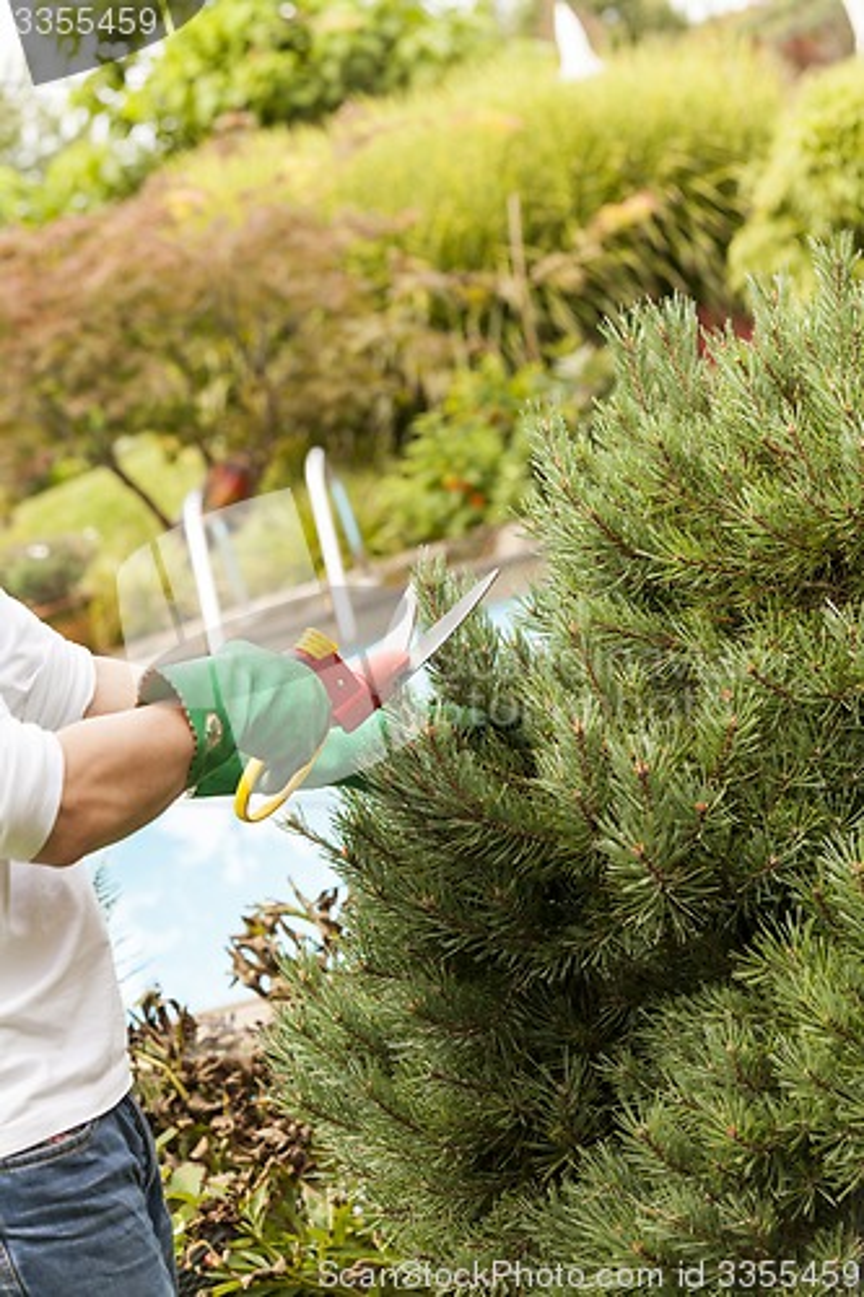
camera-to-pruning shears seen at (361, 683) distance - 6 ft.
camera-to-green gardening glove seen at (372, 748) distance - 6 ft.
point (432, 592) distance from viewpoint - 7 ft.
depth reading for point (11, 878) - 6 ft.
